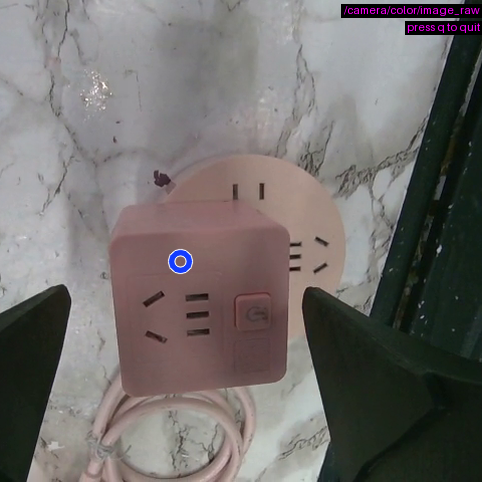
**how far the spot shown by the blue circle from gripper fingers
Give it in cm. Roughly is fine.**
3 cm

